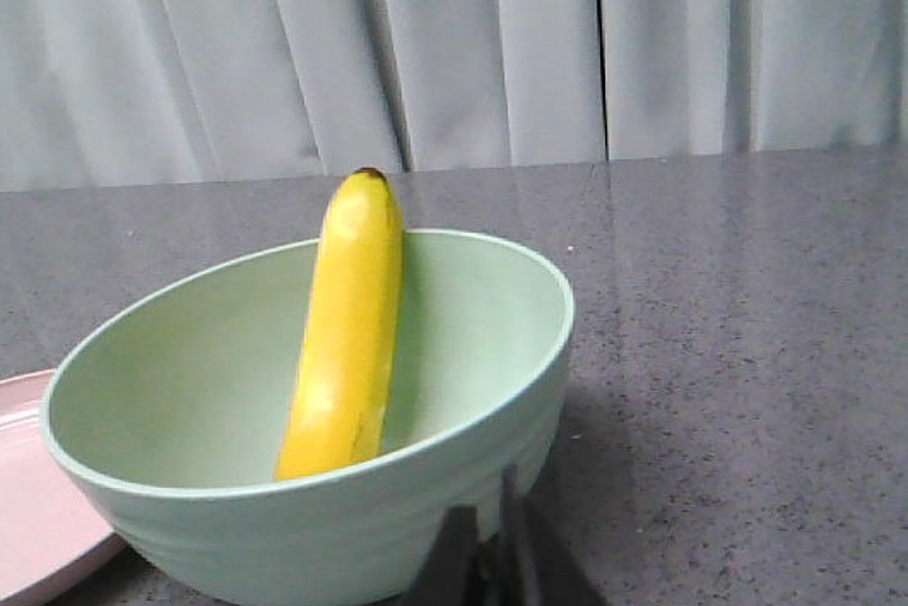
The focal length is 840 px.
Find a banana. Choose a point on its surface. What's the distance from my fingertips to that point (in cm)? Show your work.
Where the fingertips would meet: at (501, 567), depth ~ 11.7 cm
Banana: at (346, 351), depth ~ 35.6 cm
Forward = object depth - fingertip depth = 35.6 - 11.7 = 23.9 cm
Right of the fingertips ~ -6.0 cm
Down from the fingertips ~ -2.5 cm
Straight-line distance = sqrt(forward**2 + right**2 + down**2) = sqrt(23.9**2 + (-6.0)**2 + (-2.5)**2) = 24.8 cm
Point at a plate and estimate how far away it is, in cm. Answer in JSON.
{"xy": [24, 536], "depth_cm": 38.7}
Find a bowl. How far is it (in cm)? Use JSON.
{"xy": [165, 415], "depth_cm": 36.8}
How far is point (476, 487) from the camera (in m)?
0.268
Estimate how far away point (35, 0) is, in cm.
82.2
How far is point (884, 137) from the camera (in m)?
0.715
